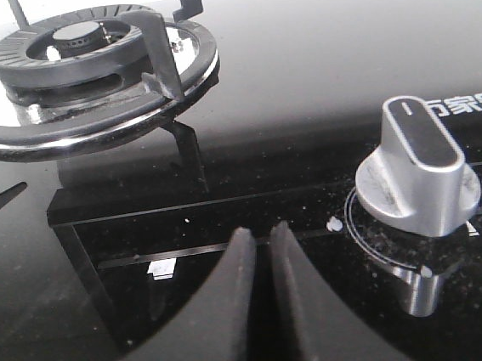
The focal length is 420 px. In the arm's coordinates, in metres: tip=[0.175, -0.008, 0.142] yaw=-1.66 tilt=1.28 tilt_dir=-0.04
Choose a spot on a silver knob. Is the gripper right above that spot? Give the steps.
Silver knob: at (420, 166)
Going straight down, the gripper lands at: (273, 331)
Gap right in the image ≈ 0.054 m
Gap up in the image ≈ 0.036 m
Image right, in the arm's axes = (cos(yaw), sin(yaw)) = (cos(-1.66), sin(-1.66)) = (-0.089, -0.996)
Image up, in the arm's axes = (-sin(yaw), cos(yaw)) = (0.996, -0.089)
Move = gap right · image right + gap up · image up = 0.054 · (-0.089, -0.996) + 0.036 · (0.996, -0.089) = (0.031, -0.057) m
New position = tip + move = (0.175, -0.008) + (0.031, -0.057) = (0.206, -0.065) m
Distance to move = √(0.031² + (-0.057)²) = 0.065 m
Lined up (within 0.02 m)? 0.065 ≥ 0.02, so no
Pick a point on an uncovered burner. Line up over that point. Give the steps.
Uncovered burner: at (84, 63)
Going straight down, the gripper lands at: (273, 331)
Gap right in the image ≈ -0.116 m
Gap up in the image ≈ 0.172 m
Image right, in the arm's axes = (cos(yaw), sin(yaw)) = (cos(-1.66), sin(-1.66)) = (-0.089, -0.996)
Image up, in the arm's axes = (-sin(yaw), cos(yaw)) = (0.996, -0.089)
Move = gap right · image right + gap up · image up = -0.116 · (-0.089, -0.996) + 0.172 · (0.996, -0.089) = (0.182, 0.100) m
New position = tip + move = (0.175, -0.008) + (0.182, 0.100) = (0.357, 0.092) m
Distance to move = √(0.182² + 0.100²) = 0.208 m
Lined up to begin with (within 0.02 m)? 0.208 ≥ 0.02, so no
